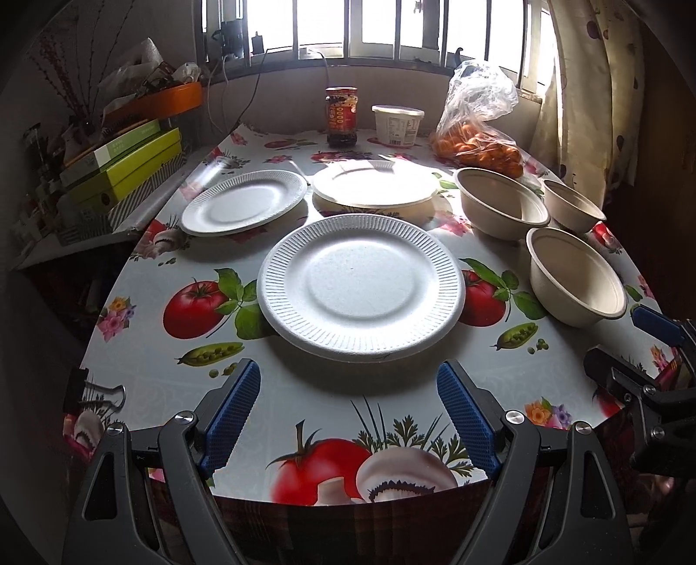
Depth reading at the white tub seen at (397, 125), in centimetres?
Answer: 48.5 centimetres or so.
Is point (379, 217) farther from the camera than the dark sauce jar seen at (342, 116), or is it the other way around?
Answer: I think the dark sauce jar seen at (342, 116).
How far is the dark sauce jar seen at (342, 116) to point (472, 109), in centimetres?
Answer: Roughly 27.6 centimetres in a straight line.
Point (464, 251) closer than 40 centimetres to the lens? Answer yes or no.
Answer: yes
